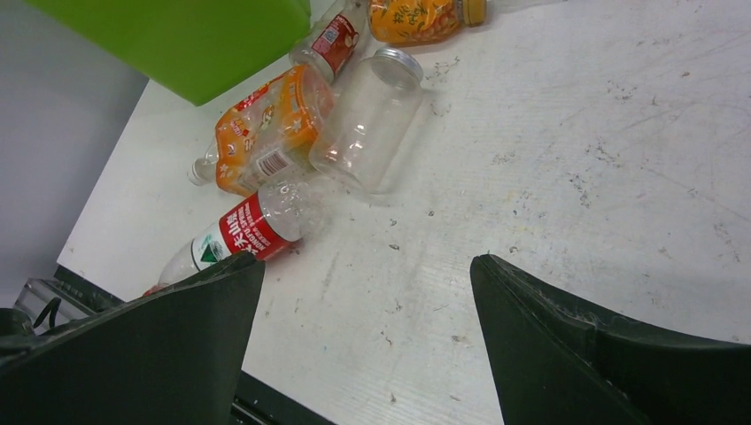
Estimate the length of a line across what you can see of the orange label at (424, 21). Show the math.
Physical size ≈ 9.0 cm
Edge pixels: (370, 21), (458, 21)
Size in the image = 458 - 370 = 88 px
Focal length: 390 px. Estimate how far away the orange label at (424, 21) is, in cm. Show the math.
Depth = focal length · physical size / size in the image = 390 · 9.0 / 88 = 39.9 cm
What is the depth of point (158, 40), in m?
0.479
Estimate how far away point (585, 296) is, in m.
0.267
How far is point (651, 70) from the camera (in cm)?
30.0
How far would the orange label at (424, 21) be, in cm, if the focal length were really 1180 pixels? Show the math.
Depth = focal length · physical size / size in the image = 1180 · 9.0 / 88 = 120.7 cm
